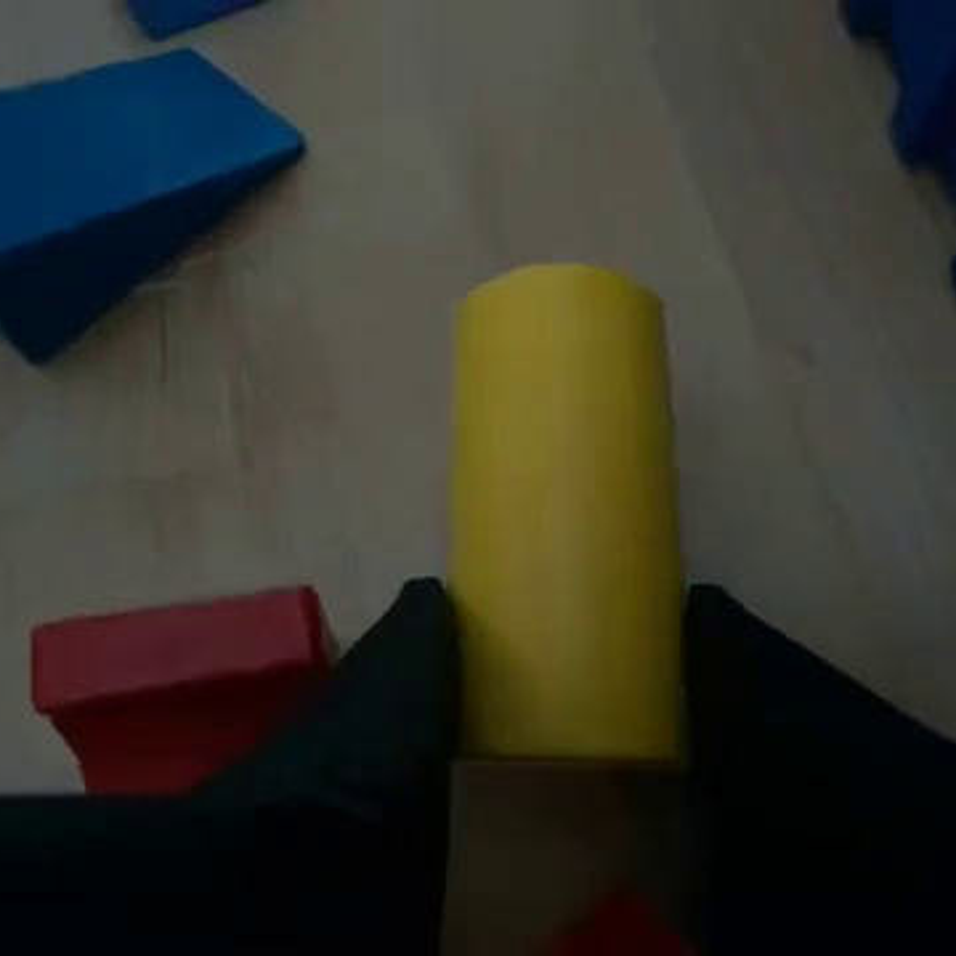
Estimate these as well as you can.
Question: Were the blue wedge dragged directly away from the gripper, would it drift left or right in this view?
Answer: Left

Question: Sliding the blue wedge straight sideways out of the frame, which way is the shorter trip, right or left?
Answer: Left

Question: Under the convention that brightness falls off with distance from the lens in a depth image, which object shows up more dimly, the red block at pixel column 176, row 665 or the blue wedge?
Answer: The blue wedge

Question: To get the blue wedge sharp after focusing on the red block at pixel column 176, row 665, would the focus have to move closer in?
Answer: No

